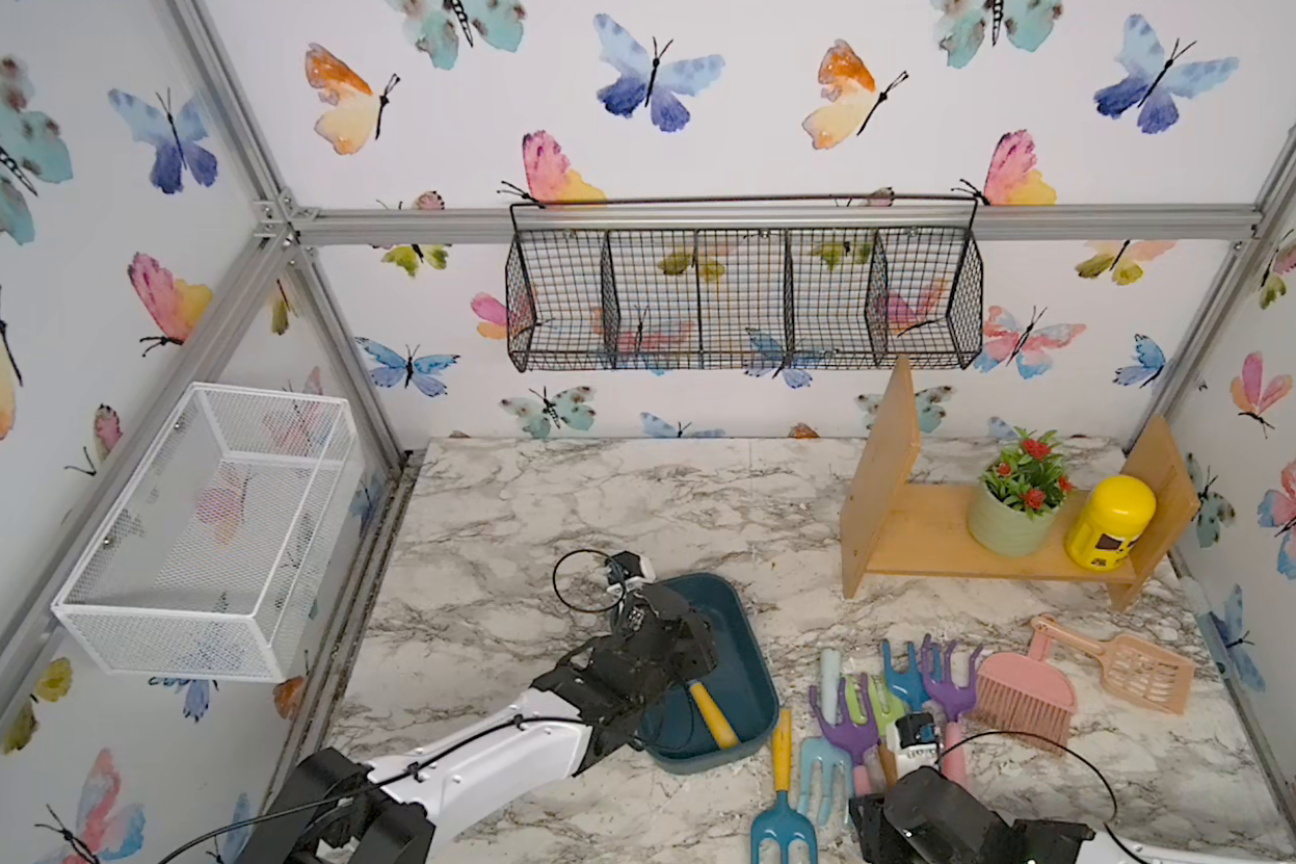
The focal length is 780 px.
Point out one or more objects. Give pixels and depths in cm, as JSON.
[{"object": "teal shovel yellow handle", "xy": [724, 736], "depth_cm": 91.1}, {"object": "teal fork yellow handle", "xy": [784, 828], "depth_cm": 85.2}, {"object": "potted red flower plant", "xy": [1022, 493], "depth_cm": 92.1}, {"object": "yellow plastic jar", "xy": [1121, 508], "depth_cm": 92.3}, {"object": "pink dustpan scoop", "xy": [1163, 680], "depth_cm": 98.2}, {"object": "wooden shelf", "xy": [893, 526], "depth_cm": 104.7}]
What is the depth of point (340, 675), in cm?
102.0
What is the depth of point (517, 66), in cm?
84.1
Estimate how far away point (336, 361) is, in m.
1.086
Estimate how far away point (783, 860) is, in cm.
83.6
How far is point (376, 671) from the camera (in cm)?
99.8
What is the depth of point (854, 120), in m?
0.888
